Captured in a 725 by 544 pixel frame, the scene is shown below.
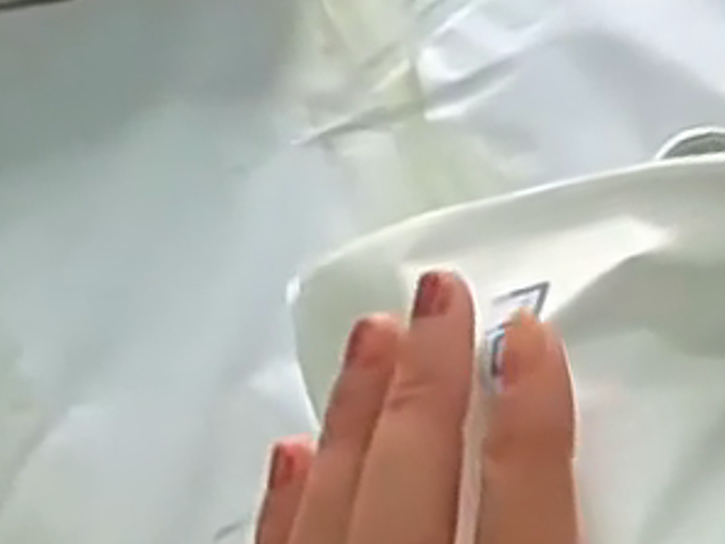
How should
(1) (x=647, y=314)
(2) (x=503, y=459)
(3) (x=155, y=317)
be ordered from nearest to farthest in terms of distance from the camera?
(2) (x=503, y=459), (1) (x=647, y=314), (3) (x=155, y=317)

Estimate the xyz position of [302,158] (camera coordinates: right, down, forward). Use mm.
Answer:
(-20, -39, 519)

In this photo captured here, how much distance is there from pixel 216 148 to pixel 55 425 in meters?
0.11

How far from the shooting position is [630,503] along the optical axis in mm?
280

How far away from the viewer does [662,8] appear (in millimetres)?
536

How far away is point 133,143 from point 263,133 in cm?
4.3

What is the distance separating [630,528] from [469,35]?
0.29 metres

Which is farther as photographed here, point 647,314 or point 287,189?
point 287,189

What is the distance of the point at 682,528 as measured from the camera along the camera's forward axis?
27.7cm

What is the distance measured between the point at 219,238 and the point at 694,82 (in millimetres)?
171

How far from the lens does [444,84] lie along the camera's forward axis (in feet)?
1.73

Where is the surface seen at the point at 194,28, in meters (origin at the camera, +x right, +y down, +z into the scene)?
(-0.059, -0.088, 0.553)

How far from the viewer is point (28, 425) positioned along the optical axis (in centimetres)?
47.2

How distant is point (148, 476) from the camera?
18.18 inches

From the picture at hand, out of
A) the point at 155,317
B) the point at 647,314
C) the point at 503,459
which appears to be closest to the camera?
the point at 503,459

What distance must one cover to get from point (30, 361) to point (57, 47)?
125 mm

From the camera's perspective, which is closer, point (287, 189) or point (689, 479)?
point (689, 479)

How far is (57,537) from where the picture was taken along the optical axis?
0.45 m

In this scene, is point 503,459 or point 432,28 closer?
point 503,459

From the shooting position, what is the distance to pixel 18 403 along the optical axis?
18.74 inches

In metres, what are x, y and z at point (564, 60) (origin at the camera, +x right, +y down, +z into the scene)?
(0.071, -0.075, 0.527)

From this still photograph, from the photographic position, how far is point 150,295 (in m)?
0.50
